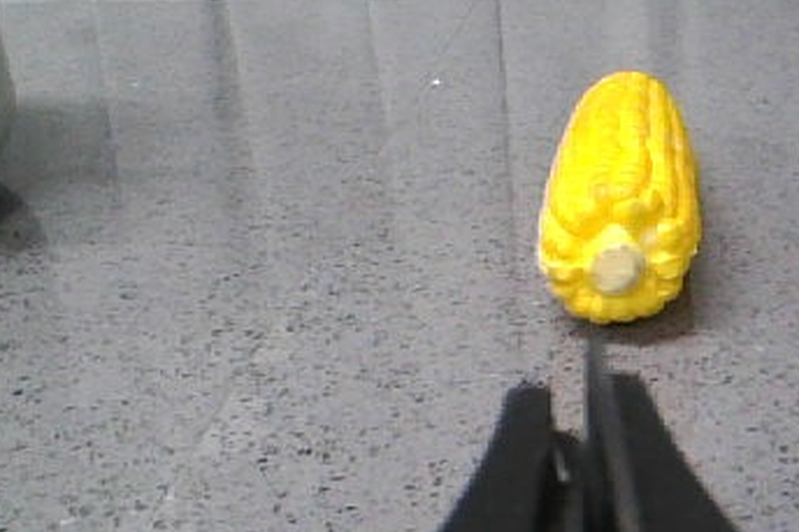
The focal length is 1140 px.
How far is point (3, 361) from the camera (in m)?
0.345
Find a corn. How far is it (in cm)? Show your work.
Pixel: (618, 217)
Opposite edges: (544, 197), (695, 197)
Size in the image = 695 - 544 = 151 px
True size ≈ 4.6 cm
Depth = focal length × true size / size in the image = 1140 × 4.6 / 151 = 34.7 cm
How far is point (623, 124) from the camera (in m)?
0.380
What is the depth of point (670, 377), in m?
0.321
